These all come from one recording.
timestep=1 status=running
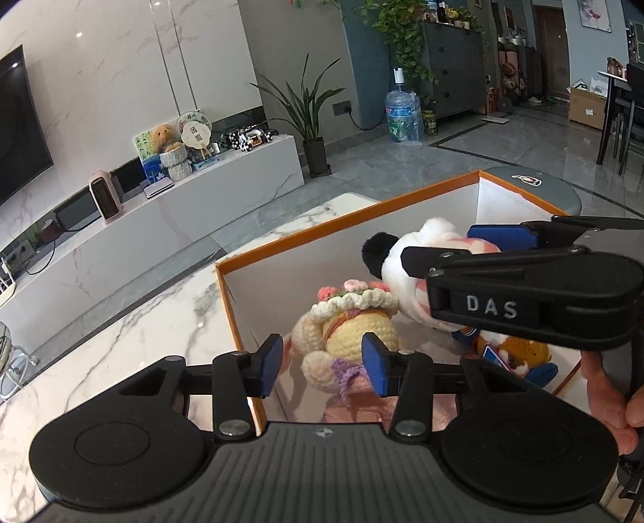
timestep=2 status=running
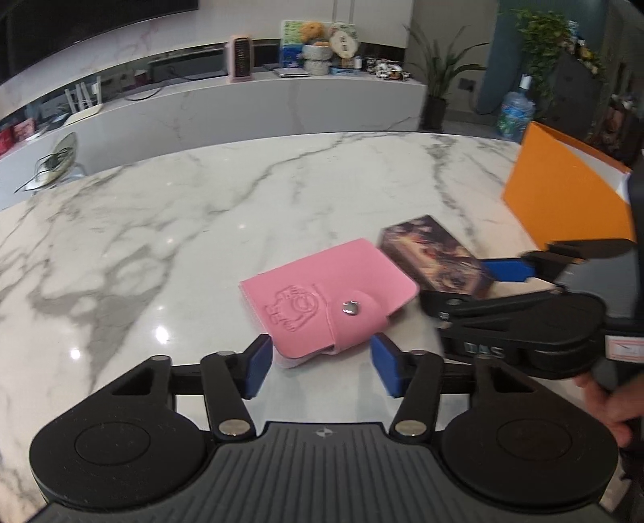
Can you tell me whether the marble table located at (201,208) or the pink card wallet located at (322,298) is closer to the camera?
The pink card wallet.
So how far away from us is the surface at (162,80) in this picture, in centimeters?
113.0cm.
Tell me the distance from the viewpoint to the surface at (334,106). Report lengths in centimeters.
133.4cm.
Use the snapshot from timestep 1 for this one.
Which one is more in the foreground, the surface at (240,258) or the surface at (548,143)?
The surface at (240,258).
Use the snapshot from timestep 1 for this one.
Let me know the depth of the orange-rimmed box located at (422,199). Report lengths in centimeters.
27.0cm.
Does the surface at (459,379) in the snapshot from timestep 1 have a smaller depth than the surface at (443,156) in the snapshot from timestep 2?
Yes.
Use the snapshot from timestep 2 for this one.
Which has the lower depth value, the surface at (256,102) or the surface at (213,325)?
The surface at (213,325).
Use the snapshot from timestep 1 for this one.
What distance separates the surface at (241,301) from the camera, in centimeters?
25.2cm.
